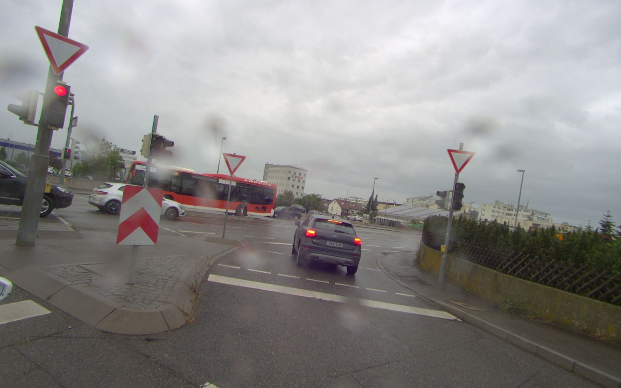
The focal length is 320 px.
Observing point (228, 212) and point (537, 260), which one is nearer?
point (537, 260)

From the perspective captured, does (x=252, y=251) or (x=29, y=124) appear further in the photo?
(x=252, y=251)

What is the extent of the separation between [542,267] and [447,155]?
413 cm

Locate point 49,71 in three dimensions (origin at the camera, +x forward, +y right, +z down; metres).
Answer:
(6.06, -4.98, -2.40)

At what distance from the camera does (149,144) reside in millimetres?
8432

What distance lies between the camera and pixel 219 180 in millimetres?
25178

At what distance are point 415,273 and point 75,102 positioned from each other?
36.0 ft

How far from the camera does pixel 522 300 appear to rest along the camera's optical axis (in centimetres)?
706

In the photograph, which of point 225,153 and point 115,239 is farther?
point 225,153

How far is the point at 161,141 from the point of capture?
8.15 m

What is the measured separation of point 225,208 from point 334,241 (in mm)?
18544

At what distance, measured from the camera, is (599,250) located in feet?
21.4

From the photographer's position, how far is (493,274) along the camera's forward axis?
8.03 meters

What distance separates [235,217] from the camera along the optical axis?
23813 millimetres

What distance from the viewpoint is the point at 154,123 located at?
8229 millimetres

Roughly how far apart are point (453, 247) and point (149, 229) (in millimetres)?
9633

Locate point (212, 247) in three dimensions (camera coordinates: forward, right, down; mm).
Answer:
(9643, -2987, 1295)

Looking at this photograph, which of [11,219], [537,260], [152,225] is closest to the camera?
[152,225]

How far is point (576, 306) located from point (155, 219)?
7674 millimetres

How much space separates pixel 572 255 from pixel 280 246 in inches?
365

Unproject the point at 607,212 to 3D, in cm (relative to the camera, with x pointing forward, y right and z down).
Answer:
(3225, 2990, 94)

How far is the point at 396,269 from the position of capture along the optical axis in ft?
39.0

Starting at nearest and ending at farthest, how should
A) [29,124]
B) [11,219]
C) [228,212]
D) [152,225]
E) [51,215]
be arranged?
[152,225] → [29,124] → [11,219] → [51,215] → [228,212]
